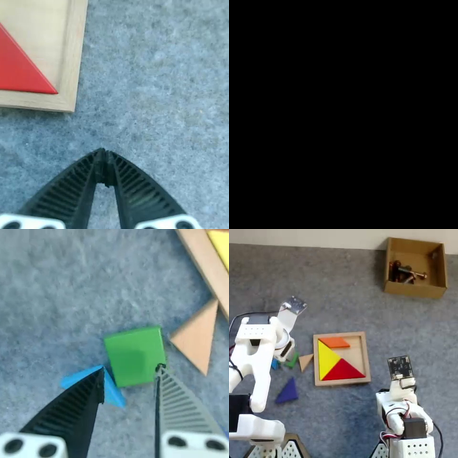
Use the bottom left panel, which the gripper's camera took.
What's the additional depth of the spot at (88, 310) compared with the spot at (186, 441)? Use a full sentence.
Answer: Relative to the camera, the spot at (88, 310) is deeper than the spot at (186, 441) by 6.6 cm.
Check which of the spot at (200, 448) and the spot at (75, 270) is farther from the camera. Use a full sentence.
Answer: Between the spot at (200, 448) and the spot at (75, 270), the object deeper in the scene is the spot at (75, 270).
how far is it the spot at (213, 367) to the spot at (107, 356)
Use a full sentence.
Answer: The 3D distance between the spot at (213, 367) and the spot at (107, 356) comes to 6.9 cm.
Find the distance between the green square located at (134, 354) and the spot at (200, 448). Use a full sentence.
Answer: The distance from the green square located at (134, 354) to the spot at (200, 448) is 7.1 cm.
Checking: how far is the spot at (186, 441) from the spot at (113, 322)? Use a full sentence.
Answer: A string stretched from the spot at (186, 441) to the spot at (113, 322) would measure 8.5 cm.
